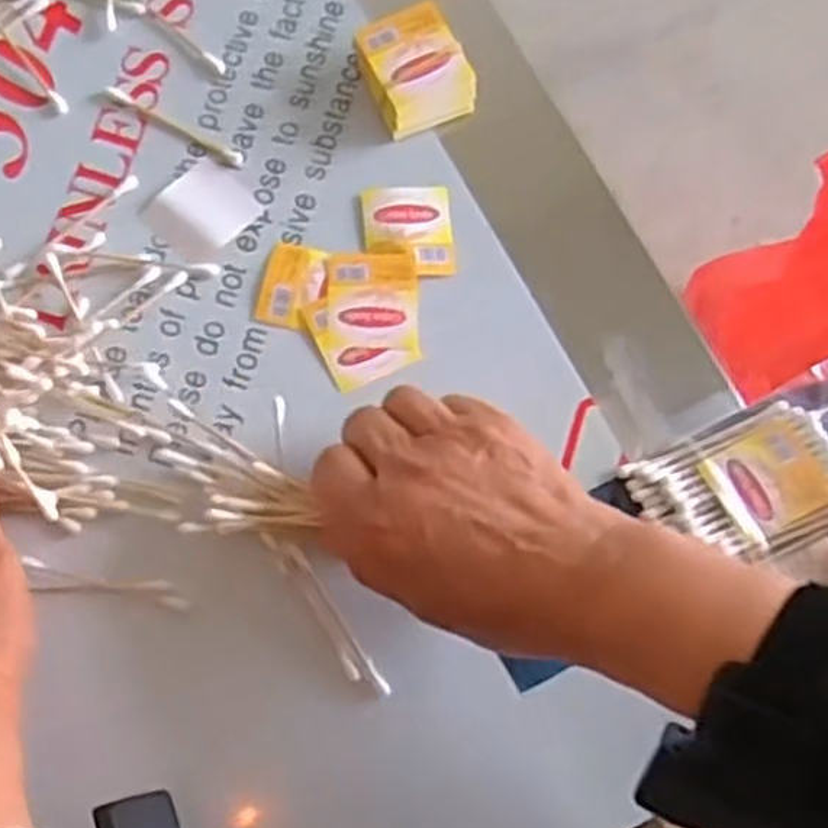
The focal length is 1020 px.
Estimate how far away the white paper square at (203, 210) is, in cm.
45.7
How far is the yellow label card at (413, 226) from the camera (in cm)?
45.6
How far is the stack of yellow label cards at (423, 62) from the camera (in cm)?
46.2
